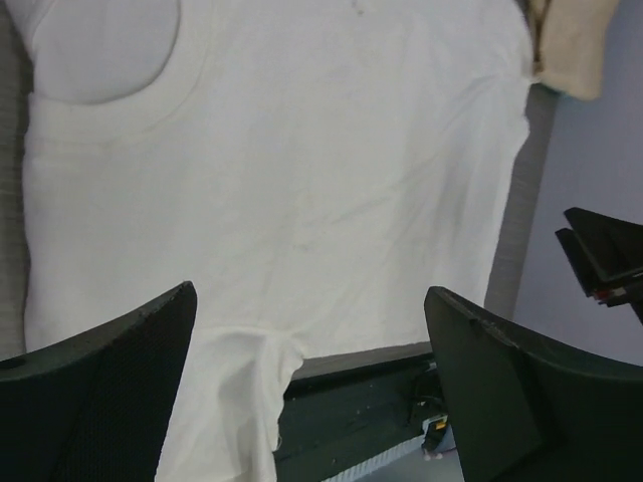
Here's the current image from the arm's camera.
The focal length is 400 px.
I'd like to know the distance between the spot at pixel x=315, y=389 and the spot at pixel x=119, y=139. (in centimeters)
28.9 cm

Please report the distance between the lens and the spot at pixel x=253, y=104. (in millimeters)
296 mm

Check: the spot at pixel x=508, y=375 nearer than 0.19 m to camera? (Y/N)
Y

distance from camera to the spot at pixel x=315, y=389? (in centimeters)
39.7 cm

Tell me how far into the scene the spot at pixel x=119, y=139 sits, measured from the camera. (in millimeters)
236 mm

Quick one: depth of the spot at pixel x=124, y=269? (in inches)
9.9 in

